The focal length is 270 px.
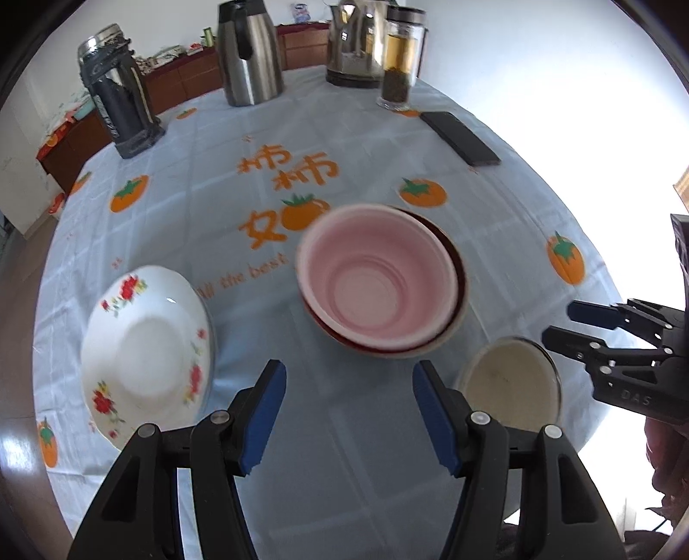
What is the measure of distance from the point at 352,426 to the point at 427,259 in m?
0.151

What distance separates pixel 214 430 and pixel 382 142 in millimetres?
405

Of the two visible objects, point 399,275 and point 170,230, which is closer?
point 399,275

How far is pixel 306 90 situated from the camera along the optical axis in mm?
470

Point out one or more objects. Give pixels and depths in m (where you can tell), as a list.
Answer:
- pink bowl [379,275]: 0.236 m
- kettle [353,42]
- dark flask [115,111]
- glass tea bottle [399,64]
- steel thermos [250,55]
- small cream bowl [509,383]: 0.198 m

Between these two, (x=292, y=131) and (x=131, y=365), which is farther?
(x=292, y=131)

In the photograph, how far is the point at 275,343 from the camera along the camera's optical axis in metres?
0.225

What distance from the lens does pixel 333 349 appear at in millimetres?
223

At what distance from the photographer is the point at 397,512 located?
6.11 inches

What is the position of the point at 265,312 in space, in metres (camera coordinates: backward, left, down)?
(-0.238, 0.074, 0.030)

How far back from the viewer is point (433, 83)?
1.826m

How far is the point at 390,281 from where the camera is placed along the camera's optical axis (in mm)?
234

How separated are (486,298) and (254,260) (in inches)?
9.59

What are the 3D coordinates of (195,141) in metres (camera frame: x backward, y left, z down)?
(-0.389, 0.276, -0.262)

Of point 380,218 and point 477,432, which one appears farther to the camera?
point 380,218

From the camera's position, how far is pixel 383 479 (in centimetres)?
17.1

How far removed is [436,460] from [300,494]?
0.389ft

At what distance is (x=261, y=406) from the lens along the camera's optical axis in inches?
3.27
